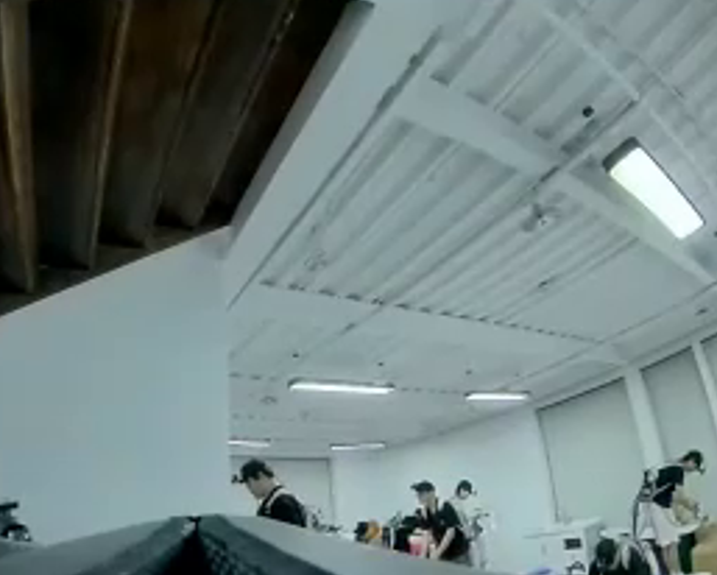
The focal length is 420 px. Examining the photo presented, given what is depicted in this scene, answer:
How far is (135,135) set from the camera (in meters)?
1.193

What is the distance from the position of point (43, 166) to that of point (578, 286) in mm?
4054

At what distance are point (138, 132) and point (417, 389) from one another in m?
4.791

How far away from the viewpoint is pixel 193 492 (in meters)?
1.547

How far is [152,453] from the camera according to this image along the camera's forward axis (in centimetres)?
147.6

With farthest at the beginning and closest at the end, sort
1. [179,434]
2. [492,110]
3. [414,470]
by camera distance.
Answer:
1. [414,470]
2. [492,110]
3. [179,434]

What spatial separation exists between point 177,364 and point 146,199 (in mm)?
734

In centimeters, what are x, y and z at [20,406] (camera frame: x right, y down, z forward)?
(-120.5, 45.0, 116.9)

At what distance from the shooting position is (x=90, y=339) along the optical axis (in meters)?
1.450

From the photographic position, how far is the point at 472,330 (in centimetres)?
422.1

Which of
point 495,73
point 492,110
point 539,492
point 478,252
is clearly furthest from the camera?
point 539,492

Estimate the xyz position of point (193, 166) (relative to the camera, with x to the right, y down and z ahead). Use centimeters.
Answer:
(-62.5, -50.0, 156.8)

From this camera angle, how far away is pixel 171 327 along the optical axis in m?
1.736

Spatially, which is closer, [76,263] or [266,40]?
[266,40]

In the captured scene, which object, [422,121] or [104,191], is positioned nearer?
[104,191]

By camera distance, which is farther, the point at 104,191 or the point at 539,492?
the point at 539,492

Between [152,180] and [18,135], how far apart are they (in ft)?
2.005

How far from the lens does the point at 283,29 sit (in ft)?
3.929

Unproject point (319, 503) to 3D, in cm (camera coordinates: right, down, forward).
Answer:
(-39.5, 308.0, 572.8)

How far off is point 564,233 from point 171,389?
8.997 feet

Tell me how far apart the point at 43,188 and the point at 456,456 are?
6675 millimetres

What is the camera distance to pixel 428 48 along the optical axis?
135.9 centimetres

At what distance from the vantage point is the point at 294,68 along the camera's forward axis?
1.492m
